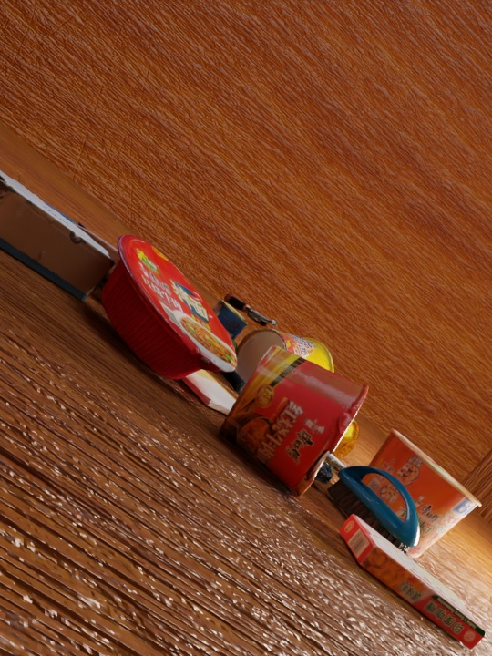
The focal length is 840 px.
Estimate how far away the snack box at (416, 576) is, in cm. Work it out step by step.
Edge pixels: (340, 526), (482, 638)
Actual span: about 18.3 cm
Span in the image = sqrt((482 - 340)^2 + (638 - 526)^2) = 181 px
Distance from the camera = focal length * actual span / span in the image = 840 * 18.3 / 181 = 84.9 cm
